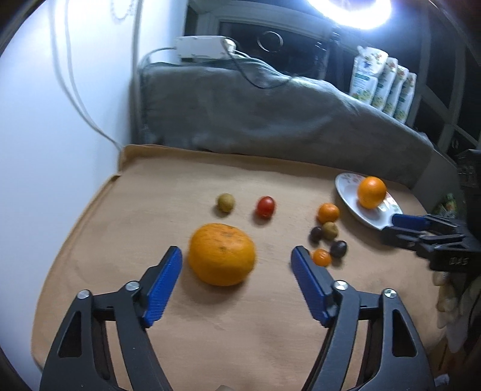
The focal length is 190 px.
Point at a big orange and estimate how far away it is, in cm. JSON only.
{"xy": [221, 254], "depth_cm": 16.4}
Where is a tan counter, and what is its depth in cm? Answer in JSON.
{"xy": [120, 241], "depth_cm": 20.5}
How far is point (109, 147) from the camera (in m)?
0.27
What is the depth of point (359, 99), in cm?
43.3
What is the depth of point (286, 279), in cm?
20.1
